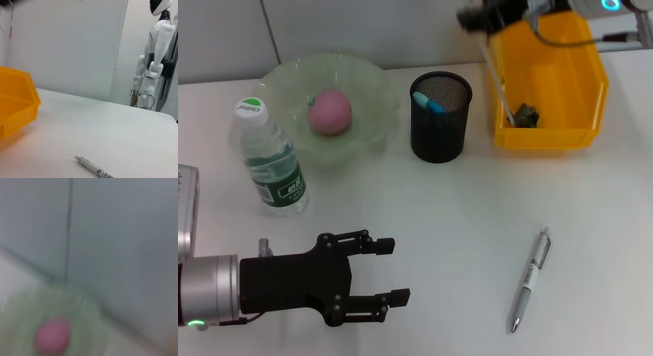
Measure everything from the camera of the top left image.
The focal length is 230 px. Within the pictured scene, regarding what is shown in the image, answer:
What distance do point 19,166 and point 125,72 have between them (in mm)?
2314

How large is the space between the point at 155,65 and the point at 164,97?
338 mm

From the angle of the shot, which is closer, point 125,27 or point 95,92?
point 95,92

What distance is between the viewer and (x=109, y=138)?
521mm

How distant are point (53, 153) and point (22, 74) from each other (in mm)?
179

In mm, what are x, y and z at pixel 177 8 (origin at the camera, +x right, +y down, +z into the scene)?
(936, -847, 2404)

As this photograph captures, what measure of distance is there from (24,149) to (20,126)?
0.141 feet

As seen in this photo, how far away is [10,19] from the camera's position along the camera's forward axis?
0.821 metres

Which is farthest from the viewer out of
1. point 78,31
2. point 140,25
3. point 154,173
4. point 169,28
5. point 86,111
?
point 140,25

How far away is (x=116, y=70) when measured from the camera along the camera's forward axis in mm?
2611

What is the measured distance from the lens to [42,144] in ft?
1.456

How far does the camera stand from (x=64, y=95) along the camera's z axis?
795 millimetres

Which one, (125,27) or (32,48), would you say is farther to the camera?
(125,27)

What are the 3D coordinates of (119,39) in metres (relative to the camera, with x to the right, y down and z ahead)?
(0.107, -0.171, 0.780)

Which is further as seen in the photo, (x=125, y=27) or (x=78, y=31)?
(x=125, y=27)

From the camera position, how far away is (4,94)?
500 mm

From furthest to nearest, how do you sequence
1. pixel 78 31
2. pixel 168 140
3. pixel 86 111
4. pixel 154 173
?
pixel 78 31
pixel 86 111
pixel 168 140
pixel 154 173

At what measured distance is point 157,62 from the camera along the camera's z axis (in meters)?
1.846

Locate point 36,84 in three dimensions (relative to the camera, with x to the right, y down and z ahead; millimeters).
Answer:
(-198, -18, 855)

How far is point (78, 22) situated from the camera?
2.597 feet

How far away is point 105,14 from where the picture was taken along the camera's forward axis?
2.540 ft

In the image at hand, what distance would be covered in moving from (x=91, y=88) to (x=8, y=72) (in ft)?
1.287

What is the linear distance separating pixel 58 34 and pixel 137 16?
74.02 inches
